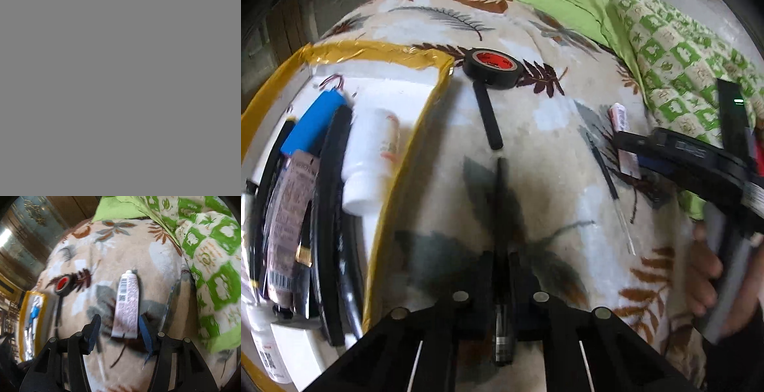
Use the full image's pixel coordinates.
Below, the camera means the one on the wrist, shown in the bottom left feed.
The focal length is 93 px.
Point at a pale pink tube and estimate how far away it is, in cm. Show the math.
Pixel: (126, 306)
Edge pixels: (115, 302), (138, 305)
Size in pixels = sqrt((138 - 115)^2 + (305 - 302)^2) = 23 px
Real size: about 3.4 cm
Depth = focal length * real size / size in pixels = 93 * 3.4 / 23 = 13.7 cm
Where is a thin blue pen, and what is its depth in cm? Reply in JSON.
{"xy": [168, 306], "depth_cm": 11.9}
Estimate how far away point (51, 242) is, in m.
0.832
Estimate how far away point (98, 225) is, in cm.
27.3
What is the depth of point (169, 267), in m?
0.138
